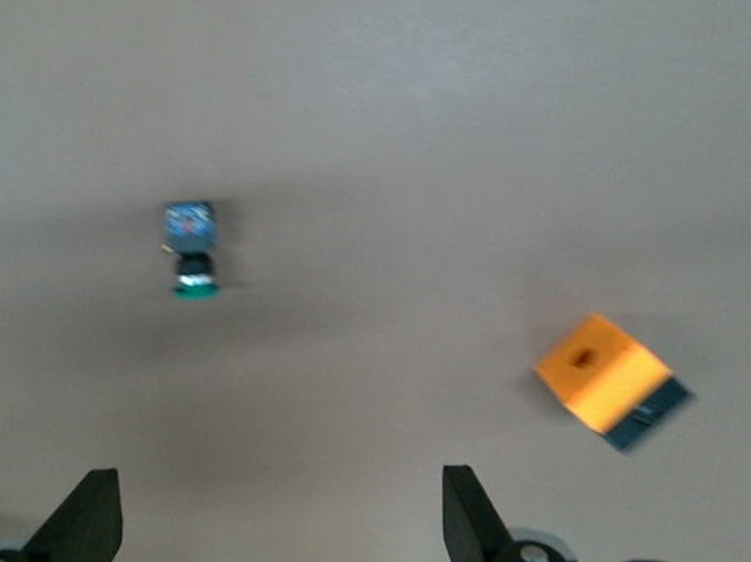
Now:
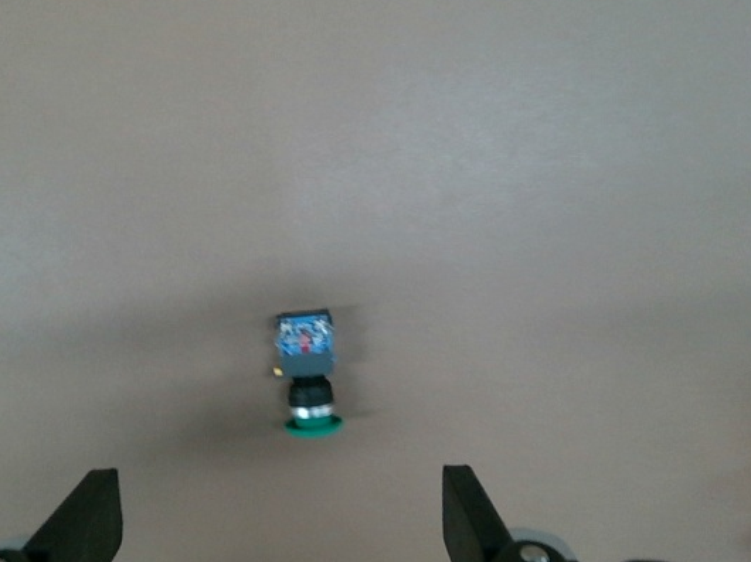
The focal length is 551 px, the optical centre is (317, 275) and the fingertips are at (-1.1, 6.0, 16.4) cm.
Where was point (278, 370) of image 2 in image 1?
[167, 247]
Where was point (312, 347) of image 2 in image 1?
[195, 230]
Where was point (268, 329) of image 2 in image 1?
[162, 215]
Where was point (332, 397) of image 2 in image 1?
[211, 269]
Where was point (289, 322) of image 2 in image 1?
[175, 209]
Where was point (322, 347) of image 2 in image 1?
[203, 231]
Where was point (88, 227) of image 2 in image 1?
[11, 124]
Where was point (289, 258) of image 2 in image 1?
[180, 158]
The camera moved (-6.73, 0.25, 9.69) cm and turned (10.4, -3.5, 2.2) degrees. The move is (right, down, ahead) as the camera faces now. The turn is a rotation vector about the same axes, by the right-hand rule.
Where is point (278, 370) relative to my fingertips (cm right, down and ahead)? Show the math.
Match in image 1: (167, 247)
Lens distortion: small
With the camera's turn undone = (167, 247) rotated by (-10.4, 3.5, -2.2) degrees = (203, 352)
Disparity in x = 203 - 278 = -75 px
Pixels from centre = 203 - 317 = -114 px
Depth = (focal length · move right - pixels from centre · move ahead) / disparity = (551 · (-6.73) - (-114) · 9.69) / (-75) = (-3708.23 - (-1104.66)) / (-75) = -2603.57 / (-75) = 34.7 cm
Right of the camera = (x - centre x) · depth / focal length = (278 - 317) · 34.7 / 551 = -2.5 cm
Down from the camera = (y - centre y) · depth / focal length = (370 - 275) · 34.7 / 551 = 6.0 cm
From the fingertips = (right, down, depth) - fingertips = (-2.5, 6.0, 34.7) - (-1.1, 6.0, 16.4) = (-1.4, 0.0, 18.3) cm
Is that point where the fingertips would close? no
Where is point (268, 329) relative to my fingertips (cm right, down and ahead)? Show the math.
Match in image 1: (162, 215)
Lens distortion: small
With the camera's turn undone = (162, 215) rotated by (-10.4, 3.5, -2.2) degrees = (198, 321)
Disparity in x = 198 - 268 = -70 px
Pixels from centre = 198 - 317 = -119 px
Depth = (focal length · move right - pixels from centre · move ahead) / disparity = (551 · (-6.73) - (-119) · 9.69) / (-70) = (-3708.23 - (-1153.11)) / (-70) = -2555.12 / (-70) = 36.5 cm
Right of the camera = (x - centre x) · depth / focal length = (268 - 317) · 36.5 / 551 = -3.2 cm
Down from the camera = (y - centre y) · depth / focal length = (329 - 275) · 36.5 / 551 = 3.6 cm
From the fingertips = (right, down, depth) - fingertips = (-3.2, 3.6, 36.5) - (-1.1, 6.0, 16.4) = (-2.1, -2.4, 20.1) cm
Is that point where the fingertips would close? no
